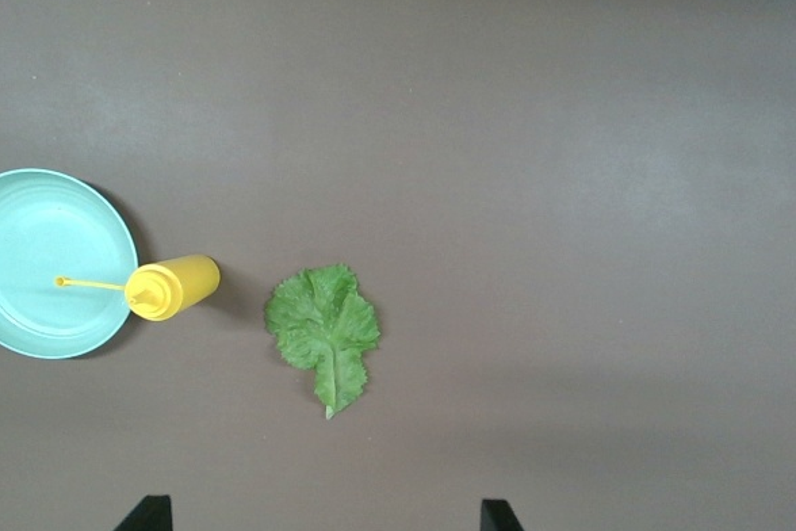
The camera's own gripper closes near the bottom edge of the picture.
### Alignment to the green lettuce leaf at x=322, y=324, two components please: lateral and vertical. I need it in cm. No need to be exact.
Left 3 centimeters, up 1 centimeter.

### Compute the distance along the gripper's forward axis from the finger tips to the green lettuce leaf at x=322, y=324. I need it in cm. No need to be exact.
Approximately 41 centimeters.

